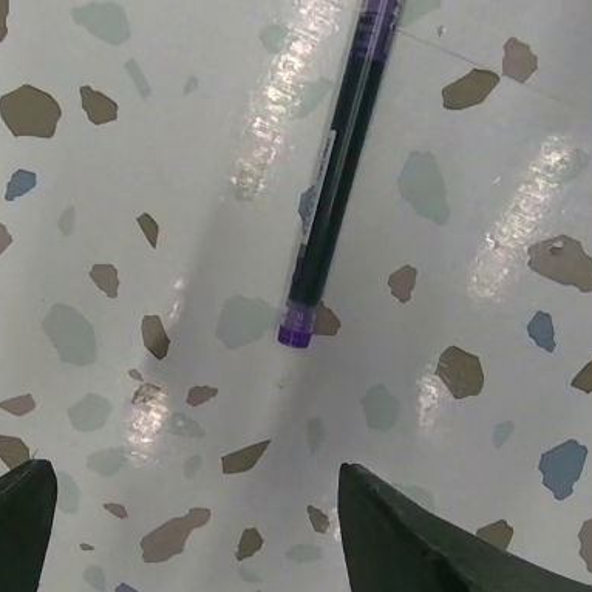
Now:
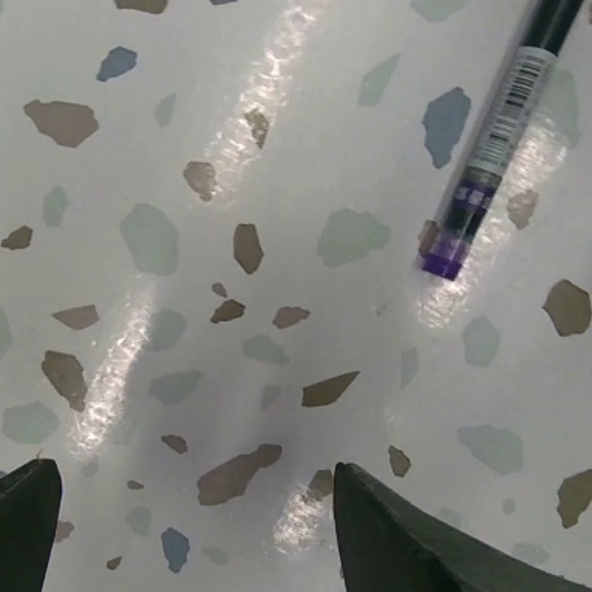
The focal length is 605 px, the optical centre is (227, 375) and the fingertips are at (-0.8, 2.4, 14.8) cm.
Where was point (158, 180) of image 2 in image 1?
[69, 282]
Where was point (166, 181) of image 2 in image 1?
[76, 283]
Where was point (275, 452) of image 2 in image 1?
[205, 514]
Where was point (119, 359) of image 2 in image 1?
[58, 439]
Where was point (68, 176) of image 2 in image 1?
out of view
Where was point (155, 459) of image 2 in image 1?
[101, 524]
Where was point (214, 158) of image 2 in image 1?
[114, 260]
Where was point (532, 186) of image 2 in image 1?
[409, 262]
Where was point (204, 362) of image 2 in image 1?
[132, 438]
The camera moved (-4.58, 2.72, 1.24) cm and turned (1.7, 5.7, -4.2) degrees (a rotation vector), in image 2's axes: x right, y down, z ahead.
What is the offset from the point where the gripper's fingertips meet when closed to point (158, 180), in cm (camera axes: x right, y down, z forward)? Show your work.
Same point in image 1: (69, 282)
Lens distortion: small
Without the rotation = (69, 282) rotated by (-1.7, -5.7, 4.2) degrees = (11, 284)
Shift in x = 11 - 158 = -147 px
Pixels from centre = 11 - 227 = -216 px
Depth = (focal length * move right - pixels from centre * move ahead) / shift = (605 * (-4.58) - (-216) * 1.24) / (-147) = (-2770.9 - (-267.84)) / (-147) = -2503.06 / (-147) = 17.0 cm
Right of the camera = (x - centre x) * depth / focal length = (158 - 227) * 17.0 / 605 = -1.9 cm
Down from the camera = (y - centre y) * depth / focal length = (180 - 375) * 17.0 / 605 = -5.5 cm
From the fingertips = (right, down, depth) - fingertips = (-1.9, -5.5, 17.0) - (-0.8, 2.4, 14.8) = (-1.1, -7.9, 2.2) cm
Would closing now pinch that exact spot? no
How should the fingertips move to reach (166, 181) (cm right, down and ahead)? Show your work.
Same point in image 1: (76, 283)
Lens distortion: small
Without the rotation = (76, 283) rotated by (-1.7, -5.7, 4.2) degrees = (18, 286)
Shift in x = 18 - 166 = -148 px
Pixels from centre = 18 - 227 = -209 px
Depth = (focal length * move right - pixels from centre * move ahead) / shift = (605 * (-4.58) - (-209) * 1.24) / (-148) = (-2770.9 - (-259.16)) / (-148) = -2511.74 / (-148) = 17.0 cm
Right of the camera = (x - centre x) * depth / focal length = (166 - 227) * 17.0 / 605 = -1.7 cm
Down from the camera = (y - centre y) * depth / focal length = (181 - 375) * 17.0 / 605 = -5.5 cm
From the fingertips = (right, down, depth) - fingertips = (-1.7, -5.5, 17.0) - (-0.8, 2.4, 14.8) = (-0.9, -7.9, 2.2) cm
Would closing now pinch that exact spot? no
